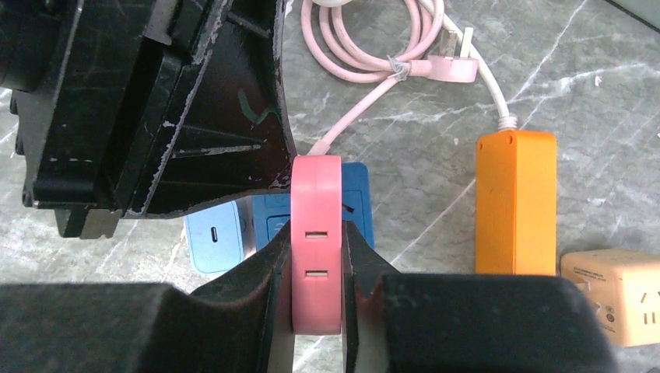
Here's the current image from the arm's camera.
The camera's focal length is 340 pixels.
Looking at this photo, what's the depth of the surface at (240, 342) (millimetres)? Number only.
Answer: 62
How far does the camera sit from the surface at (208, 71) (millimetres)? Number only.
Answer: 94
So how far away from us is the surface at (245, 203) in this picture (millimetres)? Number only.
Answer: 180
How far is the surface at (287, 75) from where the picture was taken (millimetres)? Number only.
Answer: 253
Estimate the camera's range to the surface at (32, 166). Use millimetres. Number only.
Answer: 69
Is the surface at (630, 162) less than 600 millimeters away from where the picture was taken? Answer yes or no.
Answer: yes
